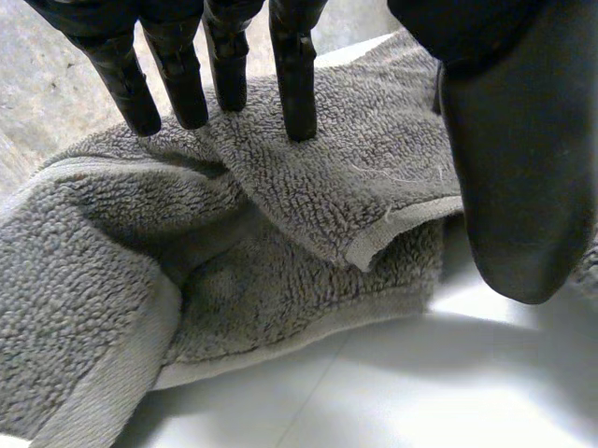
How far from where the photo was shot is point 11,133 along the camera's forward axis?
19.18 inches

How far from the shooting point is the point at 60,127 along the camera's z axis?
52.7cm

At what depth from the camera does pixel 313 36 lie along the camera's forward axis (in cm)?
90.1

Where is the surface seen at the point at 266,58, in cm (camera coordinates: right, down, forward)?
(-7.2, -37.0, 79.9)

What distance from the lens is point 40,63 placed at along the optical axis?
50.5cm

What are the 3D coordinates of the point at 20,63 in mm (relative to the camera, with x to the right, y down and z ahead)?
(-376, -221, 489)

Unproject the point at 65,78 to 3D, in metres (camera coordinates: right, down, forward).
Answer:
(-0.340, -0.216, 0.528)

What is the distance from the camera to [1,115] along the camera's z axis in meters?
0.479

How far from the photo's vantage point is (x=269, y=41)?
79.6 centimetres

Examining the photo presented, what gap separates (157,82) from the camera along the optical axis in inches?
24.57

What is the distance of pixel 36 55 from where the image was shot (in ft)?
1.646

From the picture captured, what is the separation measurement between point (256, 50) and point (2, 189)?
0.534 metres

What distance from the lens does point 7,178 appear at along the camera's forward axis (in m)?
0.487
